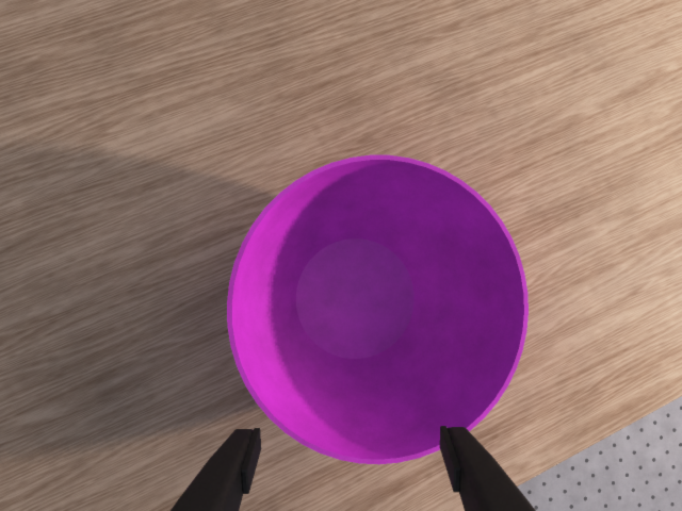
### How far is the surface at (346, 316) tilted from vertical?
90 deg

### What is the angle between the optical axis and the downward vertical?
9 deg

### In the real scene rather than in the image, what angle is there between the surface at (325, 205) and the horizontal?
61 deg

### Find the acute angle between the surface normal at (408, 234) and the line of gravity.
54 deg

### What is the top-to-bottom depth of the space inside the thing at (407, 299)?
11.5cm

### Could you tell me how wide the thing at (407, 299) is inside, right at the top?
21.6cm

